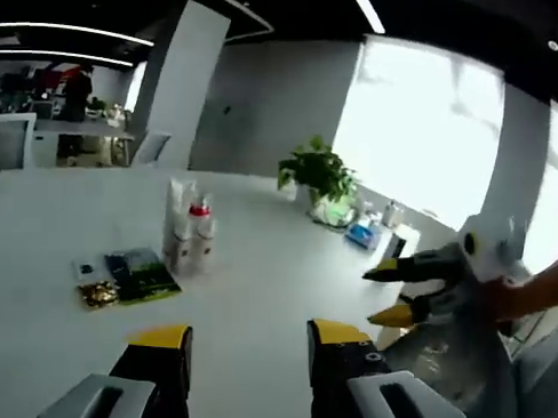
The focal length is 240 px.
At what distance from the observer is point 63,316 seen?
0.221 m

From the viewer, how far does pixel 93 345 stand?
0.699ft

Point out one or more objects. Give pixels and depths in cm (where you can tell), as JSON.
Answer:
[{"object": "potted plant", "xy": [316, 173], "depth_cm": 116.8}, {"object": "flat dark-and-green packet", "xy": [141, 275], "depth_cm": 38.5}, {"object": "small gold sachet", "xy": [96, 296], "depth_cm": 29.0}, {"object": "white table", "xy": [33, 282]}]

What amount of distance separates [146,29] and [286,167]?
4.587m

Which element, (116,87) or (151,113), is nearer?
(151,113)

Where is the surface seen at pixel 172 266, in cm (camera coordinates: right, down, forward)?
(-20.9, 11.4, 43.7)

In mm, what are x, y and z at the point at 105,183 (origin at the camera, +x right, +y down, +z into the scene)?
(-640, -100, 734)

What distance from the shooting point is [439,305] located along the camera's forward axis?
20.2 cm

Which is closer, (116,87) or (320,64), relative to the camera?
(320,64)

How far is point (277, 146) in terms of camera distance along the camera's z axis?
3001 mm

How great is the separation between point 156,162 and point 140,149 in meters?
0.387

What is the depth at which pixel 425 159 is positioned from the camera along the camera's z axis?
2.108 metres

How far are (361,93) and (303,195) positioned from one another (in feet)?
6.451

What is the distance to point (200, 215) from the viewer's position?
0.454m

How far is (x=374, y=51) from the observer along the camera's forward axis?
2285 millimetres

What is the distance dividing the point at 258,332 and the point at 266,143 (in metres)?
2.912

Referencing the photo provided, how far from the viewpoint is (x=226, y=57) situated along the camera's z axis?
134.20 inches

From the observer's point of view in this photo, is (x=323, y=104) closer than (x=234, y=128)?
Yes
